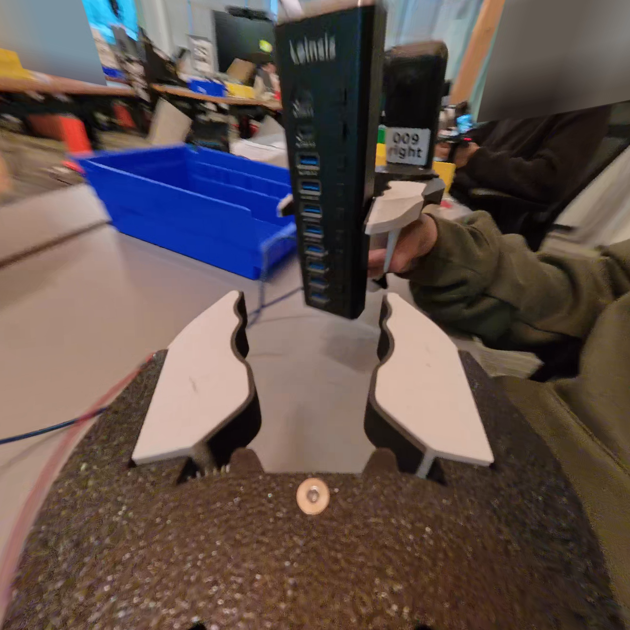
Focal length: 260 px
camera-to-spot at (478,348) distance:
31.9 cm.
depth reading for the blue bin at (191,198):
31.6 cm.
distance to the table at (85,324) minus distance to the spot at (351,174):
12.9 cm.
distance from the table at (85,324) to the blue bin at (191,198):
17.9 cm.
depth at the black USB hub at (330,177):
15.1 cm.
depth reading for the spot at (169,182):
49.7 cm.
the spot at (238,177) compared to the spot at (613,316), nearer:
The spot at (613,316).
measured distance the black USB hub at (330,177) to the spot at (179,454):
14.9 cm.
